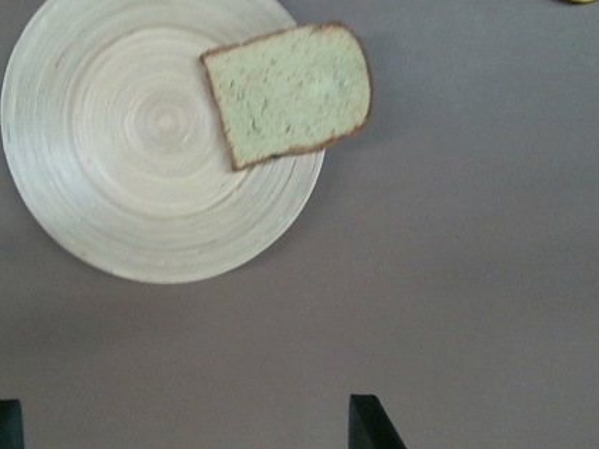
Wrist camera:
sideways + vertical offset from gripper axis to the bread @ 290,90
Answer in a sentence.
It's 7.0 cm to the right and 13.1 cm up in the gripper's frame.
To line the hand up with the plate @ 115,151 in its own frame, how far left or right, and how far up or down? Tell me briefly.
It's 9.6 cm to the left and 7.6 cm up.
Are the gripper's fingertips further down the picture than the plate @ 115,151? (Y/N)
Y.
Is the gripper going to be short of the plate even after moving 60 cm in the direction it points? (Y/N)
N
